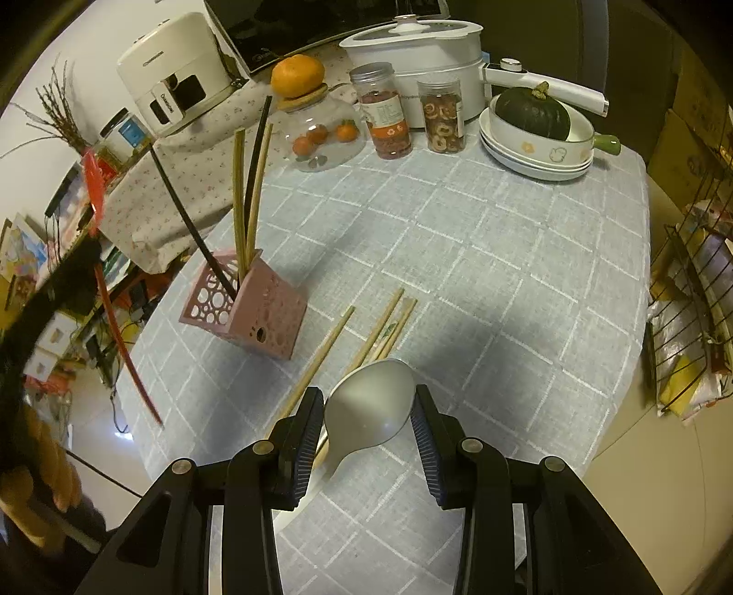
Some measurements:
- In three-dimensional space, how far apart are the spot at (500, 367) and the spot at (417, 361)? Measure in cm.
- 7.6 cm
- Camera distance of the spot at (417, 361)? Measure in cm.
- 25.1 cm
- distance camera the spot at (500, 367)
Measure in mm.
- 228 mm
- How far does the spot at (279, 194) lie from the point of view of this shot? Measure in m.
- 0.410 m
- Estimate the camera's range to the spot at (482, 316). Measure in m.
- 0.250 m
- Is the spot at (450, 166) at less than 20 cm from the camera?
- no
